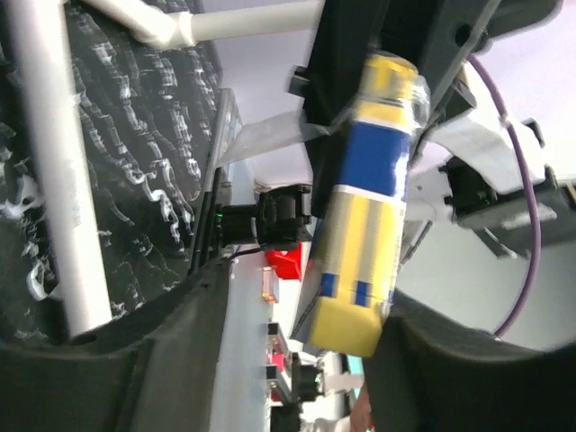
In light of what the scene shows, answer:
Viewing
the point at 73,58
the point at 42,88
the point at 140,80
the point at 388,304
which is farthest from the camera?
the point at 140,80

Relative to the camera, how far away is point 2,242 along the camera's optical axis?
0.697ft

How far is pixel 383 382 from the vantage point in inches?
3.39

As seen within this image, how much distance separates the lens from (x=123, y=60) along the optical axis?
1.183 ft

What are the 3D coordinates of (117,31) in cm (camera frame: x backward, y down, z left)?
(-35.2, -16.7, 15.4)

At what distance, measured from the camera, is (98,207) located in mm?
304

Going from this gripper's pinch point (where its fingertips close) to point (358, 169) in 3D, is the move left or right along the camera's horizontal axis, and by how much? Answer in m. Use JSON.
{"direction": "right", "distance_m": 0.020}

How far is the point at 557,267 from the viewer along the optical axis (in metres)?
2.956

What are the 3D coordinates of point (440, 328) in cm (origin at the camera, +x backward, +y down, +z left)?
(-8.0, 2.3, -3.2)

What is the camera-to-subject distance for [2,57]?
223 millimetres

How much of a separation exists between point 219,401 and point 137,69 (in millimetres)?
448

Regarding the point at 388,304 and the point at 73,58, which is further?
the point at 73,58

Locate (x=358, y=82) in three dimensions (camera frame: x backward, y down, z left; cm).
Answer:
(-14.4, -5.0, -2.6)

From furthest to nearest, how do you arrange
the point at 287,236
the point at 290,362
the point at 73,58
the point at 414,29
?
the point at 290,362, the point at 287,236, the point at 73,58, the point at 414,29

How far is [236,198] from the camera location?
0.746m

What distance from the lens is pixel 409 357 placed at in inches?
2.79

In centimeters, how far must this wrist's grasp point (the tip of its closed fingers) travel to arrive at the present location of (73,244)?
15.8

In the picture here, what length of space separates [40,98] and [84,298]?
12.1 centimetres

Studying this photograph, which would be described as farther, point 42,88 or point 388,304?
point 42,88

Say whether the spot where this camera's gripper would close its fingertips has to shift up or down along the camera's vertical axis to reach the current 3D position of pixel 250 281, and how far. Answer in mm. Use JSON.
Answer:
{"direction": "down", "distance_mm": 117}

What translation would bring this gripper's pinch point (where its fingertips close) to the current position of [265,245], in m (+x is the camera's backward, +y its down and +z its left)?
(-0.421, 0.024, 0.032)

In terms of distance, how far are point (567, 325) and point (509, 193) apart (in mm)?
3032

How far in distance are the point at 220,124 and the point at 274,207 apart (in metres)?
0.213

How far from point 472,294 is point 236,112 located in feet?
9.306

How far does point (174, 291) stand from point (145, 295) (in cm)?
28.5

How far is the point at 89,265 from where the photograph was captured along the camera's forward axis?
0.804 ft

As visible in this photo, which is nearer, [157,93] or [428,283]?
[157,93]
